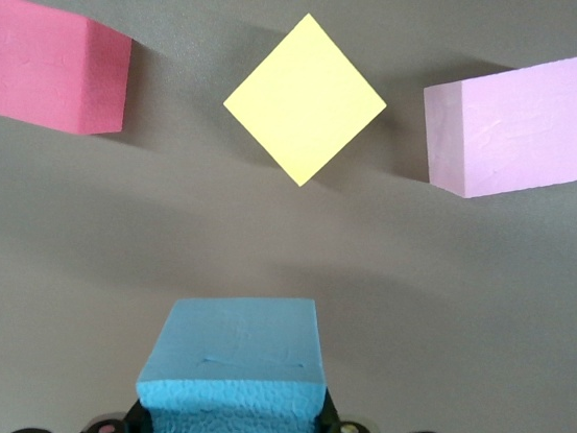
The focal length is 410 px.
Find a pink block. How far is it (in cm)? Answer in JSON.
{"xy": [506, 127], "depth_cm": 20.9}
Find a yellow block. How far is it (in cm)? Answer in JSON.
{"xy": [305, 99], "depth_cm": 20.7}
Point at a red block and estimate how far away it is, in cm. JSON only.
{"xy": [52, 68], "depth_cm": 21.4}
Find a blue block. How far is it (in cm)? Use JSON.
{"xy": [230, 408], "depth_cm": 12.5}
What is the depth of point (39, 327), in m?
0.334
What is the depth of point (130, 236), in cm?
30.3
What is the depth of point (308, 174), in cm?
22.1
